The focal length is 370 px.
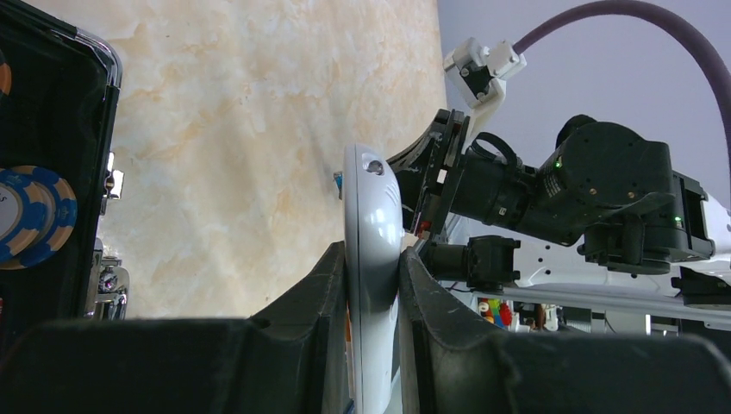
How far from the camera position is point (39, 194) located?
137 mm

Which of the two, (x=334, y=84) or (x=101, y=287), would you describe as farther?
(x=334, y=84)

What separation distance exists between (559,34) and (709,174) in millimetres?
383

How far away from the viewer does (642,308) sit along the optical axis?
0.712 metres

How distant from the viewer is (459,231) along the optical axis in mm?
857

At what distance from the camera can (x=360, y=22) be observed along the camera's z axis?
0.435 meters

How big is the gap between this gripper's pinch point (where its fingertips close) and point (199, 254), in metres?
0.146

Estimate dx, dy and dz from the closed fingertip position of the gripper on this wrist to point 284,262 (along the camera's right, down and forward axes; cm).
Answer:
(-7.4, 2.8, 16.9)

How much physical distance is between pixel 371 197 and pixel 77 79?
0.134 m

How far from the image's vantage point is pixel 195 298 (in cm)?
23.9

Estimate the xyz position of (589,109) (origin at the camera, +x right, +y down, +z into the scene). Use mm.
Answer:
(430, -194, 730)

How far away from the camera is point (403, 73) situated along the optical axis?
22.03 inches

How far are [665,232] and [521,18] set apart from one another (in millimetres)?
594

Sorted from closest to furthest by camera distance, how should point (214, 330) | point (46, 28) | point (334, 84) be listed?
point (214, 330)
point (46, 28)
point (334, 84)

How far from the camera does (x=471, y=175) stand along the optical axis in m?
0.299

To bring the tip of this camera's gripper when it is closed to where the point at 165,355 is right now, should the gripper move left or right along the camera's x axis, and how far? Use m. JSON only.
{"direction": "left", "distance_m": 0.018}

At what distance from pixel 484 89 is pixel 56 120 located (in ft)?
0.782

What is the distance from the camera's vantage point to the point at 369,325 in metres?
0.132

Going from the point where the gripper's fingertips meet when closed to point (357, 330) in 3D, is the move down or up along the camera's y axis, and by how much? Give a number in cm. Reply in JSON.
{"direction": "down", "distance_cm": 2.5}

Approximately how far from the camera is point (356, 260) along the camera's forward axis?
0.117 m

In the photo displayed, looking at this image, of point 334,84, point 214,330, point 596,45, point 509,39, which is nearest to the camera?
point 214,330

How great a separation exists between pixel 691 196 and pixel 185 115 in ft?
1.281

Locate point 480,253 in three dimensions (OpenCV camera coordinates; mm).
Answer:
(169, 71, 576)

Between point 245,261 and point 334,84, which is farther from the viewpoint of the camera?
point 334,84

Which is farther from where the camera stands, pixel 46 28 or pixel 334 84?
pixel 334 84

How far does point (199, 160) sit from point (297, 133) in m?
0.107

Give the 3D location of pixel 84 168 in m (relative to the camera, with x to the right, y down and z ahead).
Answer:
(-0.114, -0.015, 0.145)
